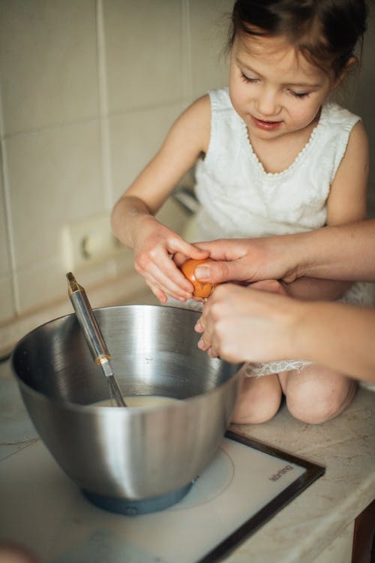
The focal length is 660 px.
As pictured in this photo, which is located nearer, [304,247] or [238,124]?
[304,247]

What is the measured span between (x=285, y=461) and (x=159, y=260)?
286 mm

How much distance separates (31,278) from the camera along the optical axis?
1098 millimetres

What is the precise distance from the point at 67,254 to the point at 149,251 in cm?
35

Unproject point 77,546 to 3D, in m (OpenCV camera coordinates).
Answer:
(-0.11, 0.26, 0.64)

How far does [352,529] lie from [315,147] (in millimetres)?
556

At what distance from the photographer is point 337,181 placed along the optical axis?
1008mm

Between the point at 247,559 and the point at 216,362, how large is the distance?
0.22 m

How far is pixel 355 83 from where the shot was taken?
1329 millimetres

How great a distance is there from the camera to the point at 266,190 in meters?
1.05

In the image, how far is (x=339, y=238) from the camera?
91 cm

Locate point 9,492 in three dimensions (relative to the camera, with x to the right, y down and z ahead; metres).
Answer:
(-0.20, 0.23, 0.72)

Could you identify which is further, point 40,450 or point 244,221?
point 244,221

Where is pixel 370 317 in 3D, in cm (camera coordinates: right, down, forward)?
(17, 3, 62)

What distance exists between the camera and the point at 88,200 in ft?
3.79

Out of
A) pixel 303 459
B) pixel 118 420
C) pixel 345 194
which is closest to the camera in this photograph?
pixel 118 420

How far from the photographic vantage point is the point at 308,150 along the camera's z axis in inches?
40.2

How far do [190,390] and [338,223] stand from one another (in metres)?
0.37

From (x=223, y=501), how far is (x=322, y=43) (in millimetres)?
545

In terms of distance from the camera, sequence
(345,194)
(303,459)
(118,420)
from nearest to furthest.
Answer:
(118,420)
(303,459)
(345,194)

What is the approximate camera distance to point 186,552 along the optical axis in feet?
2.08

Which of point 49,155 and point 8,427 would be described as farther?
point 49,155

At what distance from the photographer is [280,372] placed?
3.03ft
